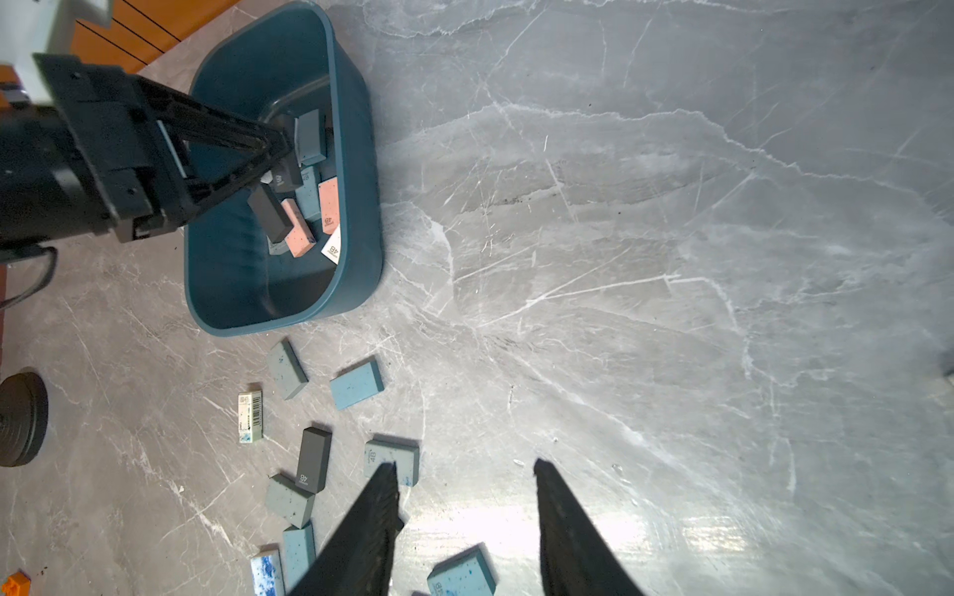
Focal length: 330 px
Q: Compared with the blue speckled eraser @ (359, 383), does the light blue eraser @ (299, 537) have more room between it and the photo's top edge?
A: Yes
Q: If objects were handed over in order from the top of the image to the bottom, which of the blue speckled eraser @ (359, 383) or the light blue eraser @ (299, 537) would be handed over last?
A: The light blue eraser
